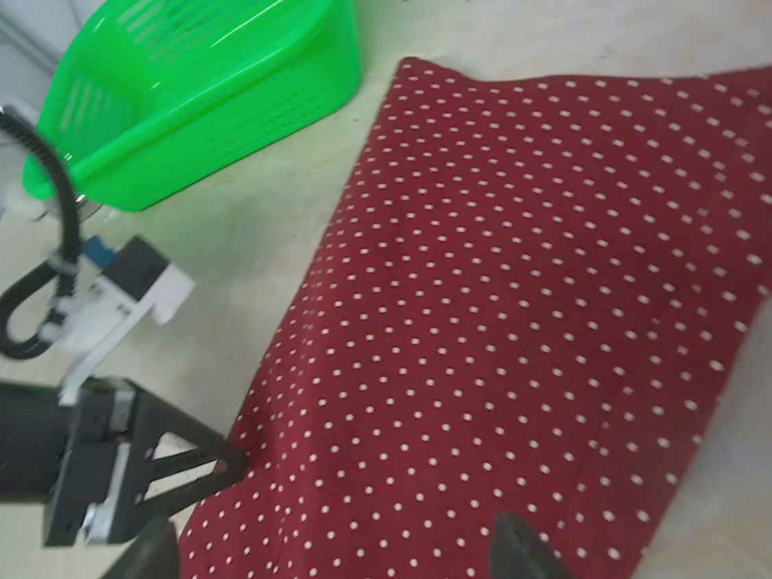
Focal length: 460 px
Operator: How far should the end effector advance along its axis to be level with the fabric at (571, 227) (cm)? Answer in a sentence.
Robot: The forward distance from the fingertips along the approach axis to the fabric at (571, 227) is 16.4 centimeters.
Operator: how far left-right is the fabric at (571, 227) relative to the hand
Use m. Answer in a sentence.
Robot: Seen from the wrist camera, the fabric at (571, 227) is offset from the fingertips by 0.121 meters to the right.
